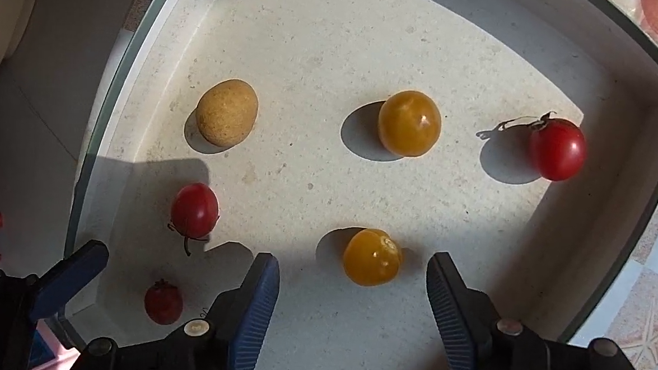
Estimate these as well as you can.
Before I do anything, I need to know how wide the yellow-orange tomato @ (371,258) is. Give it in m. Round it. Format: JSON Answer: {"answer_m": 0.02}
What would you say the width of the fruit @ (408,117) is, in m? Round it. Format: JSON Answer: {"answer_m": 0.02}
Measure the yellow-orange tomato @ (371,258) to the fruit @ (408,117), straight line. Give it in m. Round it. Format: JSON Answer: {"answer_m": 0.05}
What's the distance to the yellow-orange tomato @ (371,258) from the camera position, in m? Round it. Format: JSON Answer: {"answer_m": 0.12}
